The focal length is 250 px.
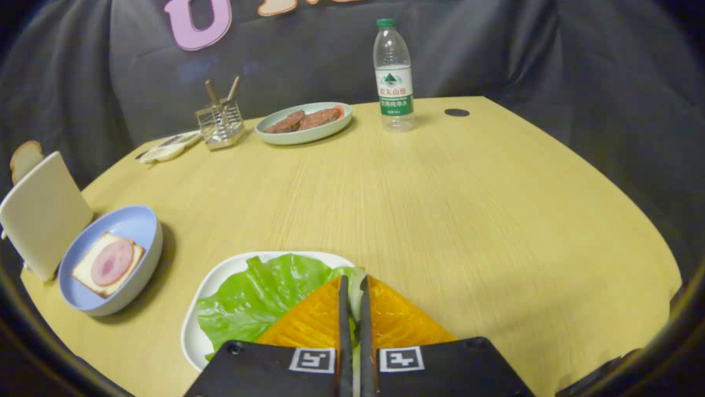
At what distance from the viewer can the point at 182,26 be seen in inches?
21.48

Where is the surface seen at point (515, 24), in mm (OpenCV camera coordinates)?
(509, -608, 479)

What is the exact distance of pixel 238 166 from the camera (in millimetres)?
415

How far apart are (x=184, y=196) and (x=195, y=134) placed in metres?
0.368

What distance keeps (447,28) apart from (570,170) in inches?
23.62

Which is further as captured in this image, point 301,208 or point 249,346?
point 301,208

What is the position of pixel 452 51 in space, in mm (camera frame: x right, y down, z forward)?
(293, -487, 586)

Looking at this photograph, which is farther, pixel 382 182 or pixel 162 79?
pixel 162 79

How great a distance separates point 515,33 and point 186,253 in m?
0.988

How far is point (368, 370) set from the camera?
67 mm

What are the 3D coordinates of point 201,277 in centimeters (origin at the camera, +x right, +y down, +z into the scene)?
(-14.8, 9.2, 20.8)

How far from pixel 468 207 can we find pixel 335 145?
0.871 ft

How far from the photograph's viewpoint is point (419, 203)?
27.2 cm

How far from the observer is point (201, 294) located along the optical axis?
17.5 centimetres

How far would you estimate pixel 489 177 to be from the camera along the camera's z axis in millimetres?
292

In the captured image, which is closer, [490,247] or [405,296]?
[405,296]

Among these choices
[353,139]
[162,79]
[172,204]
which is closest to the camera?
[172,204]

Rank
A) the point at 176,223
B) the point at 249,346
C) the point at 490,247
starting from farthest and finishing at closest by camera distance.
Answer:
1. the point at 176,223
2. the point at 490,247
3. the point at 249,346

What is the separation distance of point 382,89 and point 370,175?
19.6 cm

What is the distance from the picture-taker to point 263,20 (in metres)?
0.573

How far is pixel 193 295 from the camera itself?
0.188m

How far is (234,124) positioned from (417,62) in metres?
0.552

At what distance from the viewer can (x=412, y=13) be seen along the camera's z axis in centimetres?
54.5
